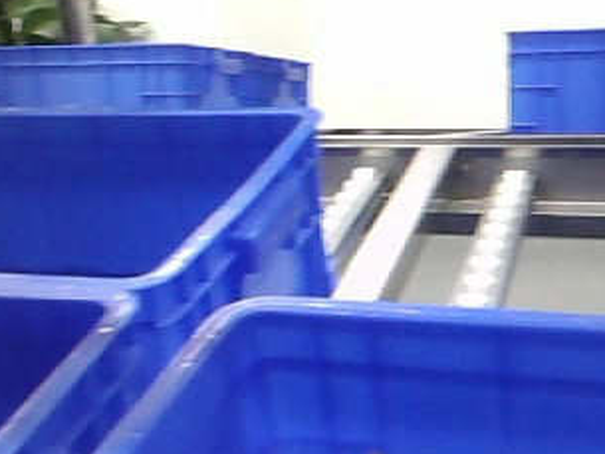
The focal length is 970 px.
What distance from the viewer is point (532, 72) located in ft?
4.800

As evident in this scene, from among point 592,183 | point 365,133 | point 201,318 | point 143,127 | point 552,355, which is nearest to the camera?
point 552,355

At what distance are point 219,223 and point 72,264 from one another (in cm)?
37.2

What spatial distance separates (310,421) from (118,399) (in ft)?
0.328

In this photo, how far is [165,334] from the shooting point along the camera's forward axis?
0.545m

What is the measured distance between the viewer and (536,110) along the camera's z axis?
1.473 meters

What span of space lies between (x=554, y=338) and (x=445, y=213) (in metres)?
0.652

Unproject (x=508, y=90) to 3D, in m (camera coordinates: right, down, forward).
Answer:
(0.316, -0.209, 1.495)

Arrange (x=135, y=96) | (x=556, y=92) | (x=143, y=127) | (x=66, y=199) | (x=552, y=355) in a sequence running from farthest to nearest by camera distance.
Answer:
1. (x=135, y=96)
2. (x=556, y=92)
3. (x=66, y=199)
4. (x=143, y=127)
5. (x=552, y=355)

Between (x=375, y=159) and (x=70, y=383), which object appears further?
(x=375, y=159)

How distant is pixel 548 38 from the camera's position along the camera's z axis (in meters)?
1.447

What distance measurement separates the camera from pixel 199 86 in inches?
64.65

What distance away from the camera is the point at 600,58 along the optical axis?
4.698 ft

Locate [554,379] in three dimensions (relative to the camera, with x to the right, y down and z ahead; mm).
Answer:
(120, 72, 456)

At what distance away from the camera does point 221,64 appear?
1700 mm

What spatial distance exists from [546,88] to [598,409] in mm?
1074

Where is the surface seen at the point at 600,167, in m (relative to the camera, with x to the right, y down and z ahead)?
(0.336, -0.067, 1.096)

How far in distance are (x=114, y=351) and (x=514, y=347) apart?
0.649 feet

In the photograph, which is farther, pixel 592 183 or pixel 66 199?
pixel 592 183

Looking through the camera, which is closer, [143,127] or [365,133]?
[143,127]

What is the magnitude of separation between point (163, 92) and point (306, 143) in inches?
36.41

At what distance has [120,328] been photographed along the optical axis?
1.632ft

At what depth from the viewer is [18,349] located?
561 mm
